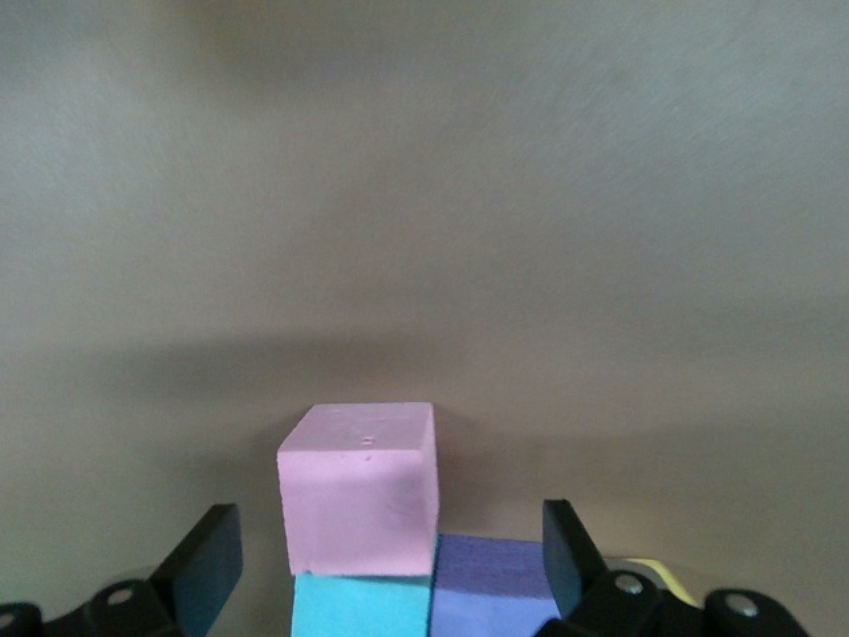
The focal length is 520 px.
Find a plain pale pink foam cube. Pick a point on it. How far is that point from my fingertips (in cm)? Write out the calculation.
Where the fingertips would meet: at (393, 507), depth ≈ 16.4 cm
Plain pale pink foam cube: at (354, 463), depth ≈ 21.7 cm
Forward = object depth - fingertip depth = 21.7 - 16.4 = 5.3 cm
Right of the fingertips ≈ -2.0 cm
Down from the fingertips ≈ 0.1 cm
Total distance = sqrt(forward^2 + right^2 + down^2) = sqrt(5.3^2 + (-2.0)^2 + 0.1^2) = 5.7 cm
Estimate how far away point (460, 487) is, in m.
0.279
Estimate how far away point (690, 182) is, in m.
0.242
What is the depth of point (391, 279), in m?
0.261
